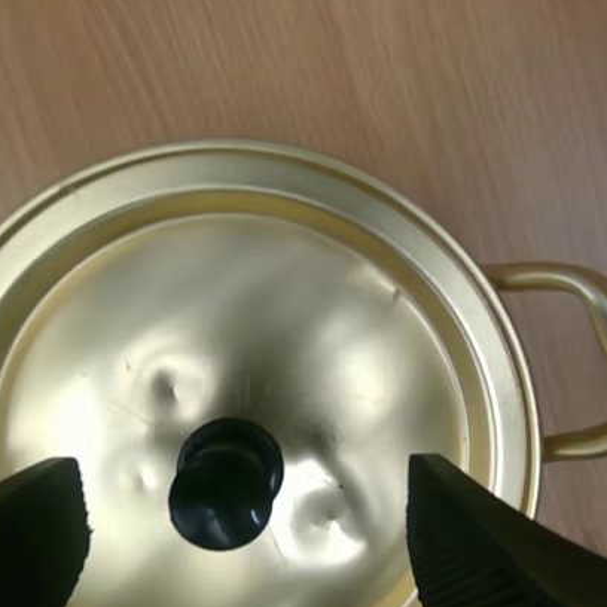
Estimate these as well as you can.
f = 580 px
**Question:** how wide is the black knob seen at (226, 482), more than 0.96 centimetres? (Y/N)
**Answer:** Y.

